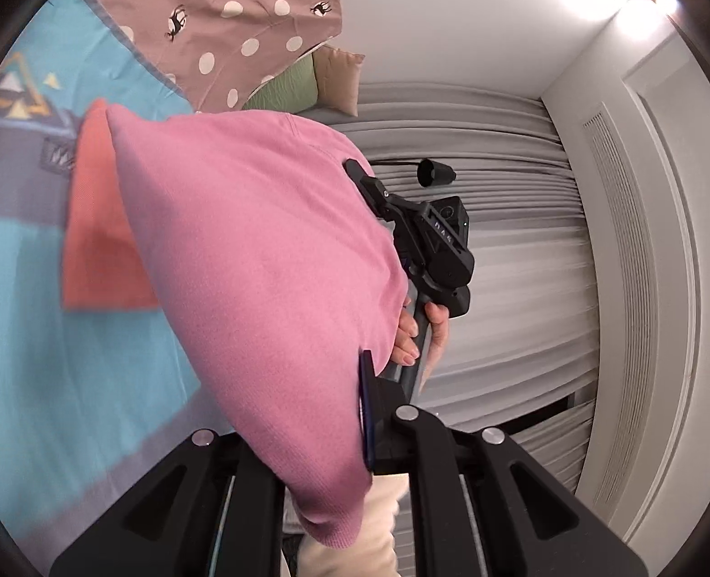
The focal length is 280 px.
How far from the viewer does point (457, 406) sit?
1277mm

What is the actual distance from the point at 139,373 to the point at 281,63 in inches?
41.35

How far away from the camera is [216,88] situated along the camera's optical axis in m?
0.595

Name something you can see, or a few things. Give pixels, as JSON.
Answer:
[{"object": "folded orange cloth", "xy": [99, 229]}, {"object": "pink garment", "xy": [262, 275]}]

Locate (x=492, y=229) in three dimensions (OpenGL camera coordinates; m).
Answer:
(0.710, 0.301, -1.294)

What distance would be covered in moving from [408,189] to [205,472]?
4.355ft

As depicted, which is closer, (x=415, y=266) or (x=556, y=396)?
(x=415, y=266)

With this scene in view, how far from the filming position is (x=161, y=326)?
33.6 cm

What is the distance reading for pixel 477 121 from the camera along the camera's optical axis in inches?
50.21

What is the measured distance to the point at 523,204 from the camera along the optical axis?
1280 millimetres

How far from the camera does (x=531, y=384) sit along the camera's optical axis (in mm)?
1284

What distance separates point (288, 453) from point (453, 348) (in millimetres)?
1349

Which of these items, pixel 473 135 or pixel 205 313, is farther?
pixel 473 135

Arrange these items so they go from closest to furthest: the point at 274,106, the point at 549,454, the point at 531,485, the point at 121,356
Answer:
the point at 531,485 < the point at 121,356 < the point at 274,106 < the point at 549,454

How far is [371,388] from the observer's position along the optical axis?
91mm

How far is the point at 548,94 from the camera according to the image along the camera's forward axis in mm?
1185

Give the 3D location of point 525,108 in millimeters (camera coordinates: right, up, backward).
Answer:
(1124, 1181, -1294)

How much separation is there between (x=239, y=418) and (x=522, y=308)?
1551 millimetres
